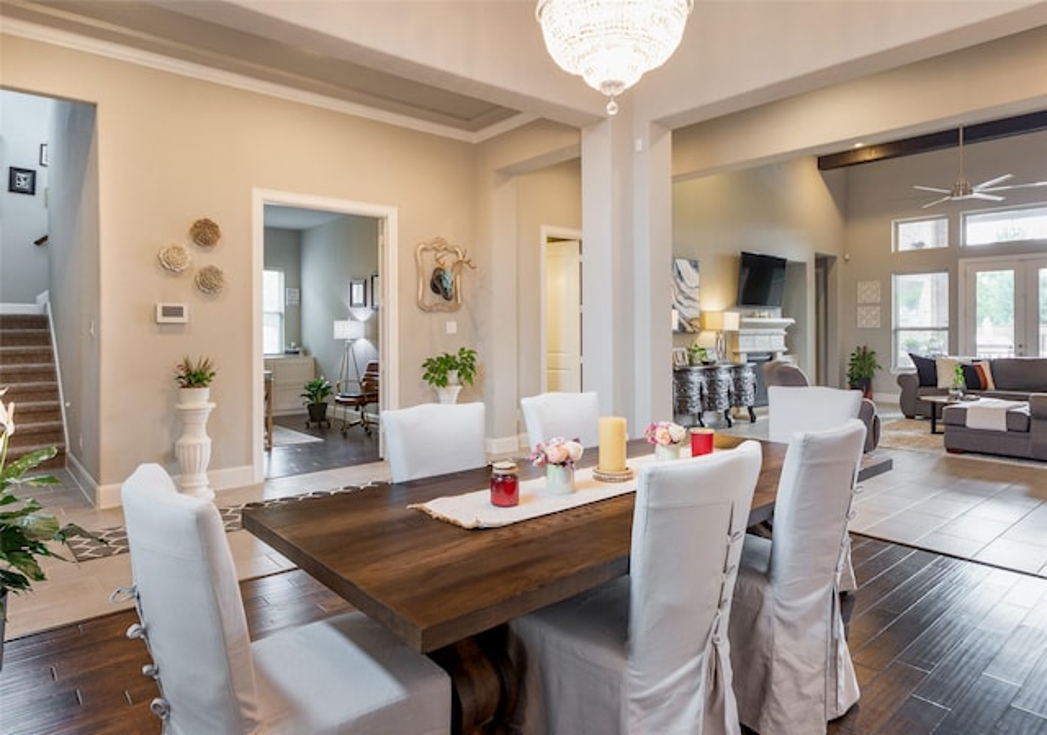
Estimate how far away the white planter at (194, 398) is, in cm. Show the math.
Endpoints: (178, 397), (209, 396)
Physical size ~ 22.5 cm
Size in pixels = sqrt((209 - 178)**2 + (397 - 396)**2) = 31 px
Focal length ~ 630 px
Depth = focal length * physical size / size in pixels = 630 * 22.5 / 31 = 457.3 cm
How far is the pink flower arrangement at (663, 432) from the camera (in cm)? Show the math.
Endpoints: (644, 434), (687, 434)
Physical size ~ 15.4 cm
Size in pixels = 687 - 644 = 43 px
Depth = focal length * physical size / size in pixels = 630 * 15.4 / 43 = 225.6 cm
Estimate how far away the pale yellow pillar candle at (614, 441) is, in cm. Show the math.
Endpoints: (612, 416), (612, 473)
Physical size ~ 20.5 cm
Size in pixels = 473 - 416 = 57 px
Depth = focal length * physical size / size in pixels = 630 * 20.5 / 57 = 226.6 cm
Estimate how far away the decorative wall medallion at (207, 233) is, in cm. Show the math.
Endpoints: (189, 233), (221, 233)
Physical size ~ 24.4 cm
Size in pixels = 221 - 189 = 32 px
Depth = focal length * physical size / size in pixels = 630 * 24.4 / 32 = 480.4 cm
